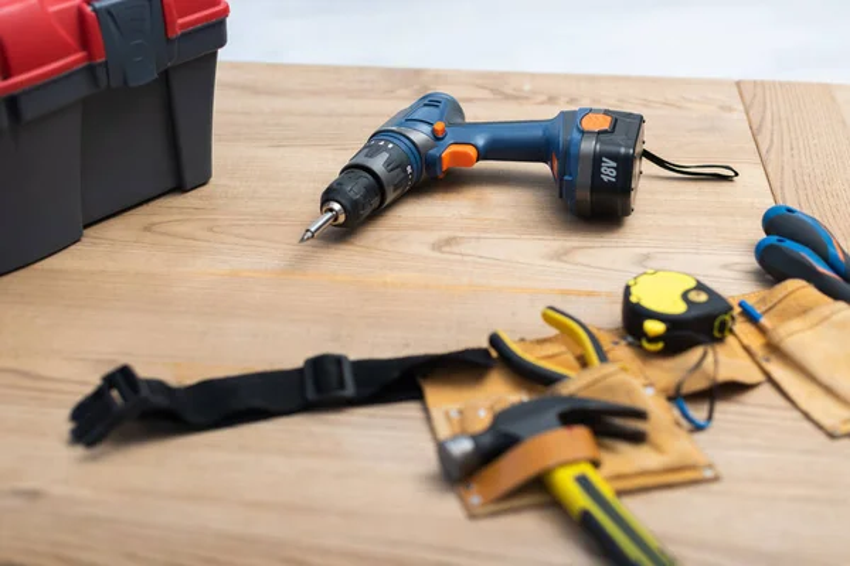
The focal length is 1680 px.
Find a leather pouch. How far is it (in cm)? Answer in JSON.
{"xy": [604, 384], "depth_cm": 115.1}
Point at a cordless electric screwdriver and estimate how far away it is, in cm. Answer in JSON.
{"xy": [458, 143], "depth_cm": 143.5}
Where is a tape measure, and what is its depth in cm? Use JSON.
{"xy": [675, 312], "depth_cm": 119.3}
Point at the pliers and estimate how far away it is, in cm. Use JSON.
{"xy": [540, 365], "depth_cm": 118.2}
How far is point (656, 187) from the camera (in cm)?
145.1
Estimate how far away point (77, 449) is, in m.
1.145
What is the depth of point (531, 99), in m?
1.637
